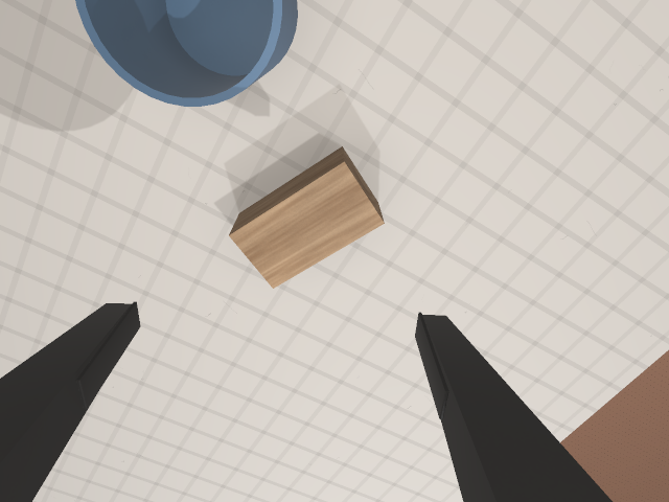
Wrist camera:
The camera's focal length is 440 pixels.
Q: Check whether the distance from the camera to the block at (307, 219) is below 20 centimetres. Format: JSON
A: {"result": false}
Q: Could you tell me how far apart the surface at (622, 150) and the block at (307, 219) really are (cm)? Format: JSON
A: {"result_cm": 18.8}
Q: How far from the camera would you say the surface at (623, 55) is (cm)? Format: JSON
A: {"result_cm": 23.6}
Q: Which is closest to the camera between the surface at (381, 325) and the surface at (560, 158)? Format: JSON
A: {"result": "surface at (560, 158)"}
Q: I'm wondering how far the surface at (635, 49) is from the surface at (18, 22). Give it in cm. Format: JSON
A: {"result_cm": 31.9}
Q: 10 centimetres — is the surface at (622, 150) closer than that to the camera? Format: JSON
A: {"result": false}
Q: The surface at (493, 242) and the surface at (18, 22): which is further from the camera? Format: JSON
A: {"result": "surface at (493, 242)"}
